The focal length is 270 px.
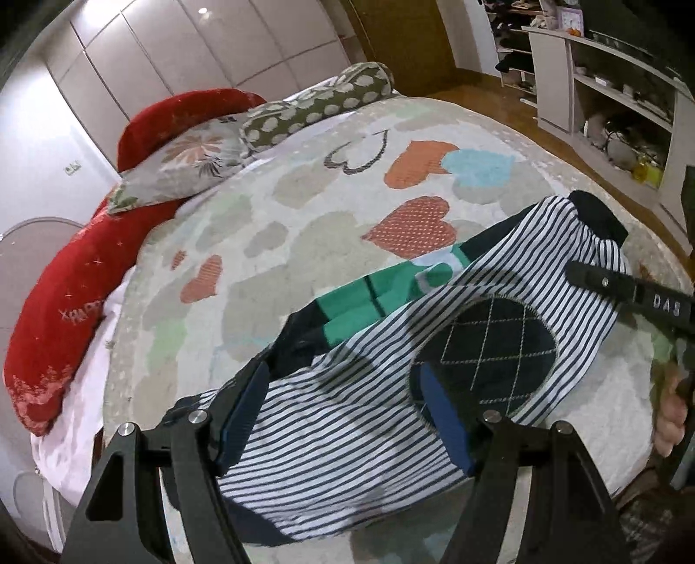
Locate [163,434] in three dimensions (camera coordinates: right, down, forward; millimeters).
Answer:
(-58, 46, 61)

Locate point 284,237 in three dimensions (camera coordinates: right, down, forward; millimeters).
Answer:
(-78, -70, 333)

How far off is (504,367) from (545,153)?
333 millimetres

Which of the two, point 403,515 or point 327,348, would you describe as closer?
point 403,515

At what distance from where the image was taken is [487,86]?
1.646m

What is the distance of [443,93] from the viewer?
1796mm

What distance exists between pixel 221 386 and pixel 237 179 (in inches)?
19.15

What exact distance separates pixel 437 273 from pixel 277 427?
0.565 ft

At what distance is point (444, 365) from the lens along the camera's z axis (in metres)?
0.167

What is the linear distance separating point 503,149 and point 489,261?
0.217m

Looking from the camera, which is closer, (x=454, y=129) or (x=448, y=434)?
(x=448, y=434)

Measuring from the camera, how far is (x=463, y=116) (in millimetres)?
362

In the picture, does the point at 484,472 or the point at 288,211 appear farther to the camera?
the point at 288,211

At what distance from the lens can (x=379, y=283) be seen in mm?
218

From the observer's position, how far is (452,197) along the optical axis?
0.260 meters

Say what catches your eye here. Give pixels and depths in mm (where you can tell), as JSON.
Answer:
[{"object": "pants", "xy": [373, 403], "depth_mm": 172}, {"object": "dark cuff", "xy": [595, 216]}, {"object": "quilt", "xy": [278, 242], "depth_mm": 330}, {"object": "green panel", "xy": [365, 303], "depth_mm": 217}]

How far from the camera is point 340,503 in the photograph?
0.417 ft

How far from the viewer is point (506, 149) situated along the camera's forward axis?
0.891ft
